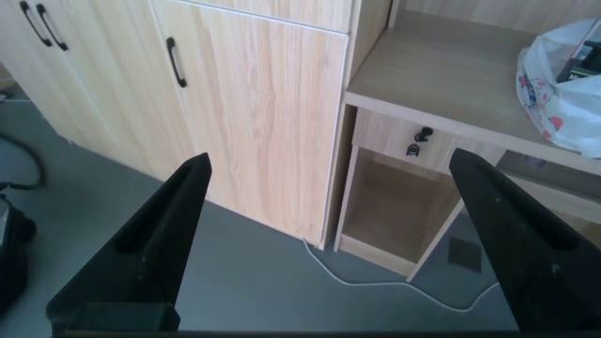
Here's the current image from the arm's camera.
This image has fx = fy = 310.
Please verify whether the lens is less than 1 m from pixel (540, 192).
Yes
Please verify whether the lens is less than 0.5 m from pixel (402, 189).
No
Please verify whether the lens is less than 0.9 m from pixel (585, 128).
Yes
Please verify whether the lens is less than 0.4 m from pixel (409, 263).
No
Please verify whether the lens is less than 2 m from pixel (100, 192).
Yes
Please verify whether the lens is less than 0.4 m from pixel (432, 218).
No
What is the depth value of pixel (313, 259)?
Approximately 1.01 m
